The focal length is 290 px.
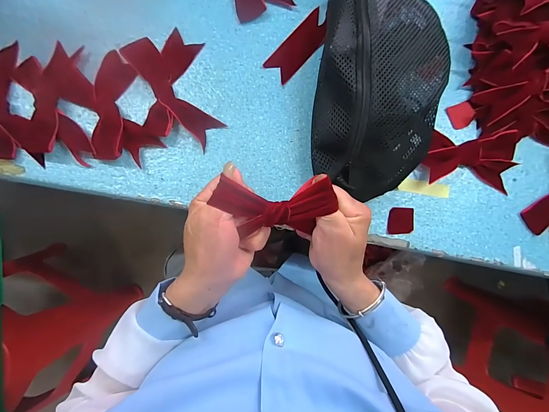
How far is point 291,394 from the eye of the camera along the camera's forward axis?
22.1 centimetres

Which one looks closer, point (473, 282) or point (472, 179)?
point (472, 179)

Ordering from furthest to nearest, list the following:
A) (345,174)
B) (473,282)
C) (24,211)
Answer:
(473,282) → (24,211) → (345,174)

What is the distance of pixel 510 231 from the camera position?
1.267 ft

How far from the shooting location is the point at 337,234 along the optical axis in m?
0.265

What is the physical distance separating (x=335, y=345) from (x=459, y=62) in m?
0.412

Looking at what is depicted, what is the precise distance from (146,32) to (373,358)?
451 mm

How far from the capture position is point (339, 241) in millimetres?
266

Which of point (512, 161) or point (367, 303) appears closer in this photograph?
point (367, 303)

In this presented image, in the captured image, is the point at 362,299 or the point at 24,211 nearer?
the point at 362,299

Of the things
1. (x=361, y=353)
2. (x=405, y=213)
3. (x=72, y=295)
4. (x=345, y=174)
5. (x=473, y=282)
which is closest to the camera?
(x=361, y=353)

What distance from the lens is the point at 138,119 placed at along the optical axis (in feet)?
1.170

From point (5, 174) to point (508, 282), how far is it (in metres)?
1.445

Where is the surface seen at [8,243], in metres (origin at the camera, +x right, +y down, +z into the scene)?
(-0.965, 0.136, 1.045)

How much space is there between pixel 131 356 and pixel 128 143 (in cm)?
23.5

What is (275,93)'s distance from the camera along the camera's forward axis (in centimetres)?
37.5

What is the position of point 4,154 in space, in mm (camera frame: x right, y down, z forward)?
(-310, -60, 332)

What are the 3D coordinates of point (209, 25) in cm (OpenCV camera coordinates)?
(-8.4, -23.5, 37.5)

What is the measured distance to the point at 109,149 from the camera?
331 mm

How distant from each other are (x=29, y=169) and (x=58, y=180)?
3.6 cm

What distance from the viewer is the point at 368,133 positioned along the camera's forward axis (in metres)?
0.306

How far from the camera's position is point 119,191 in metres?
0.346

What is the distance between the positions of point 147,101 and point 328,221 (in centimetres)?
27.1
